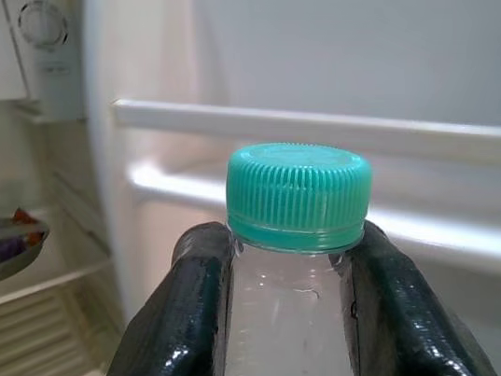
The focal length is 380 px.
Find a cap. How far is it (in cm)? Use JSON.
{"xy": [299, 196], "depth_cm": 7.0}
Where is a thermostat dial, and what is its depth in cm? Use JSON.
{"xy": [40, 23], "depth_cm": 33.8}
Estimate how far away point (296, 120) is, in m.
0.165
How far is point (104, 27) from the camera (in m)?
0.197
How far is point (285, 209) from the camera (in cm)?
7.1
